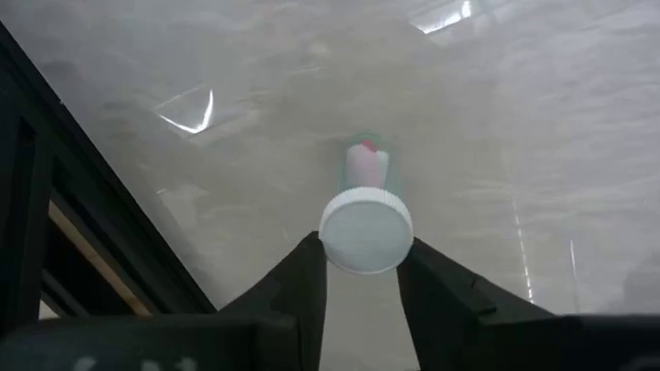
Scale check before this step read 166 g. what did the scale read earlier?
166 g
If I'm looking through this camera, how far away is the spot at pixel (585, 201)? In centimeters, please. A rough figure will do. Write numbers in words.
fifteen centimetres
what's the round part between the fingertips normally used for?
Closing a container
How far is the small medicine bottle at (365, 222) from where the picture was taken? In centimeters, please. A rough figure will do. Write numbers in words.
nine centimetres
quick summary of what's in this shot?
A small clear container with a ribbed white cap and something pink and white showing in it sits between two black gripper fingers, over a shiny grey-white surface.
